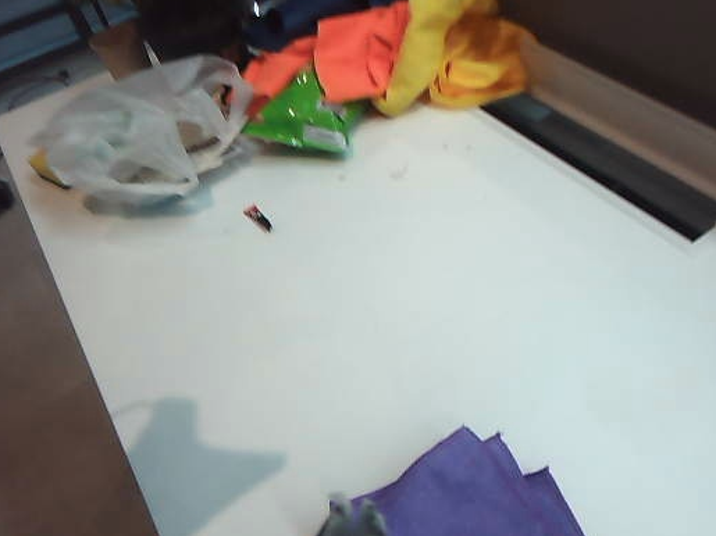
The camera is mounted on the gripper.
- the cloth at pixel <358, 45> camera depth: 867mm
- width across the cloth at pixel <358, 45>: 118mm
